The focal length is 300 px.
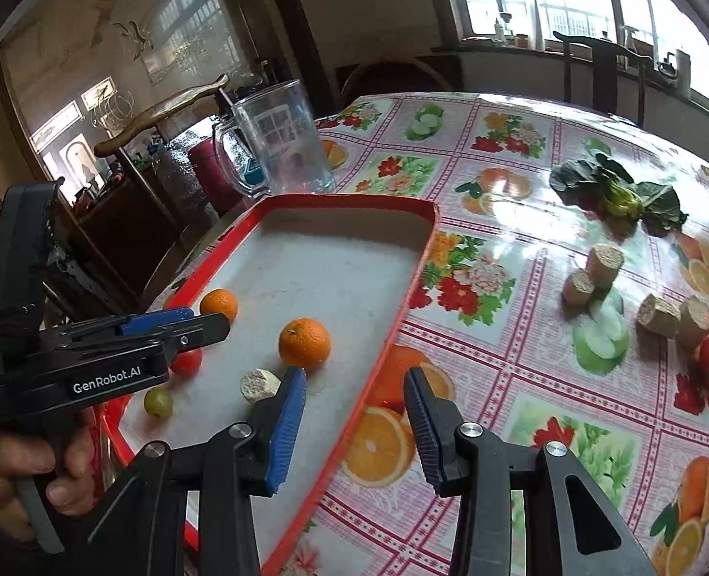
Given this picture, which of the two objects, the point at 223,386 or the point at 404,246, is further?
the point at 404,246

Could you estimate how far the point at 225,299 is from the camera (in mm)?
233

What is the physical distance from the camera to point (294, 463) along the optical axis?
0.153 meters

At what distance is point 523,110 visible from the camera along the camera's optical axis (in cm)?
32.0

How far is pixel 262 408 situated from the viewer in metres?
0.088

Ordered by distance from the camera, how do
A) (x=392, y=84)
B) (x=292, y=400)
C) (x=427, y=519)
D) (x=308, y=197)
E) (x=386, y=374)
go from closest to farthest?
(x=292, y=400) → (x=427, y=519) → (x=386, y=374) → (x=308, y=197) → (x=392, y=84)

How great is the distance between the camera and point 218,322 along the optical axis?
0.171 meters

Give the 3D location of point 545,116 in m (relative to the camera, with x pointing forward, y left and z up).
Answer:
(0.302, -0.267, 0.242)

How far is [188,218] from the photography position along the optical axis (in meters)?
0.676

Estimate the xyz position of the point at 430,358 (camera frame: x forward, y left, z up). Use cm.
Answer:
(18.1, -4.8, -4.4)

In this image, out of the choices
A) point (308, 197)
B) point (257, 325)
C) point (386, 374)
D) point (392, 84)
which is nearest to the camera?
point (386, 374)

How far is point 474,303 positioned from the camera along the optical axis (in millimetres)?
199

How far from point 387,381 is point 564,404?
114 mm

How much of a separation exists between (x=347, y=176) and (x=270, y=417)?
0.347 metres

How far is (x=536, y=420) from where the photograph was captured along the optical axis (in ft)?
0.442

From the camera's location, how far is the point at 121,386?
0.091 m

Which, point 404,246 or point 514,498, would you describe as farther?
point 404,246

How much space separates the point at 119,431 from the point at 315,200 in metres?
0.300

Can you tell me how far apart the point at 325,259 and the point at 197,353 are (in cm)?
13.8

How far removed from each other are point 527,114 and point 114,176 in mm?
1347

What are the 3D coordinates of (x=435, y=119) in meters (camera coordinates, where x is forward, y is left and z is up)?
(0.367, -0.117, 0.242)

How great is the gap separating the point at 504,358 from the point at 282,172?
288mm
